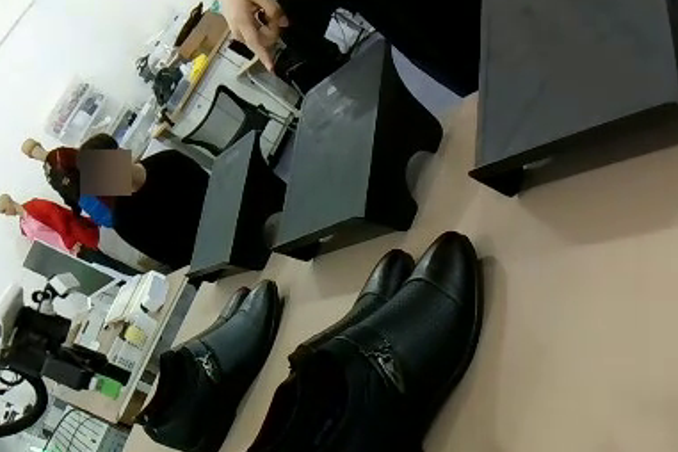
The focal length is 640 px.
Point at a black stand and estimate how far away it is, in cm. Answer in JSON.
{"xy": [362, 127], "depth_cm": 73.3}
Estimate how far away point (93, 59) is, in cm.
501.9
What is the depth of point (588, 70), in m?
0.42
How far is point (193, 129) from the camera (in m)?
4.37
